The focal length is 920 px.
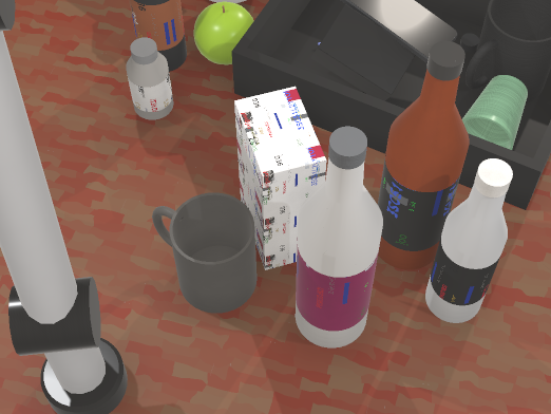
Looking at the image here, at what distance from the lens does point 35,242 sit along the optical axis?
0.698 m

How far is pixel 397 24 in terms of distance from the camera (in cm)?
109.3

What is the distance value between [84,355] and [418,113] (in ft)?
1.220

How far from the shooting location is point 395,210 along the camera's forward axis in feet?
3.013

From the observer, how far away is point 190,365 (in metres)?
0.939

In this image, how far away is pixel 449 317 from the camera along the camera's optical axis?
955 millimetres

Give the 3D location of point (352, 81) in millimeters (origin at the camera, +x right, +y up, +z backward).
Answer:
(93, 152, -1114)

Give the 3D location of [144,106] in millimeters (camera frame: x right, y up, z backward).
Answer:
(-157, 120, -1096)

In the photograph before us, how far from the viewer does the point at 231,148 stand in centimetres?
109.2

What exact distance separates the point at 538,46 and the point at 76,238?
56.5cm

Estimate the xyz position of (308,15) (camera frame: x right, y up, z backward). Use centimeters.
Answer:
(4.4, 25.3, -120.9)

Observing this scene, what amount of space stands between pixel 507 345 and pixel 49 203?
506 mm

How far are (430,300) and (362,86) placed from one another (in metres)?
0.290

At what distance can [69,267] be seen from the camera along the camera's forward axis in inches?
29.54

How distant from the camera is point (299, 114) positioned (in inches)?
35.10

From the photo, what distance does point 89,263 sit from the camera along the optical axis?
1.006 meters

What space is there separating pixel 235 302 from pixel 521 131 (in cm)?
41.3

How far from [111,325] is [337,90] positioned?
0.362 meters
